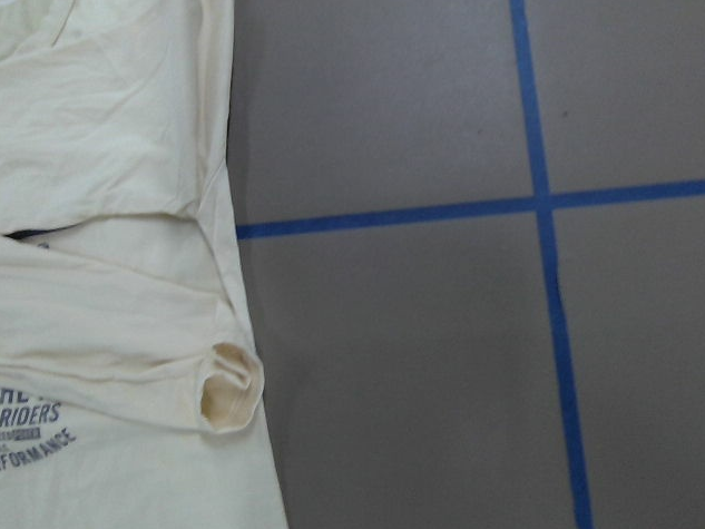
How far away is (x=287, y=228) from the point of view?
0.32 m

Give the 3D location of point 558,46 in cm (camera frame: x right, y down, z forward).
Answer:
(12.8, -13.5, 31.8)

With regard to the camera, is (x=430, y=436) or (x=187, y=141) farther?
(x=187, y=141)

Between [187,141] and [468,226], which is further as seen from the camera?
[187,141]

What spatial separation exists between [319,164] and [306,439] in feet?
0.56

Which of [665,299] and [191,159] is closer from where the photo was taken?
[665,299]

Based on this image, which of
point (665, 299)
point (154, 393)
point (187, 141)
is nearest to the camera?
point (665, 299)

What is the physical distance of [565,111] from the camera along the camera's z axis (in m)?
0.31

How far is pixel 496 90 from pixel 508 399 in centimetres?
18.7

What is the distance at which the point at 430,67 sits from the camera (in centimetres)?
32.6

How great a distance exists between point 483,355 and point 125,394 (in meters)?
0.22

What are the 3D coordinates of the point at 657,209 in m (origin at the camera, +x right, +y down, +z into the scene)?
(0.178, -0.032, 0.299)

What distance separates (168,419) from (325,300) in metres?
0.12

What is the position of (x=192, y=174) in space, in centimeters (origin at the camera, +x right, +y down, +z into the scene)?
(-10.3, -5.8, 33.1)

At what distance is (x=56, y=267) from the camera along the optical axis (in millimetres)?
330

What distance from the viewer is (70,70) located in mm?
354

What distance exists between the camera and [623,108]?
30.8 cm

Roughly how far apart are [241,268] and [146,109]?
4.88 inches

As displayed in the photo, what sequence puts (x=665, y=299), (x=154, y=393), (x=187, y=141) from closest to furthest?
(x=665, y=299) < (x=154, y=393) < (x=187, y=141)

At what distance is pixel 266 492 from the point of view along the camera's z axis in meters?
0.30

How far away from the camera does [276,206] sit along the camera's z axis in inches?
12.85

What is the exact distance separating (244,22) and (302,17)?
0.130 feet

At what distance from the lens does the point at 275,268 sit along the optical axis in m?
0.32
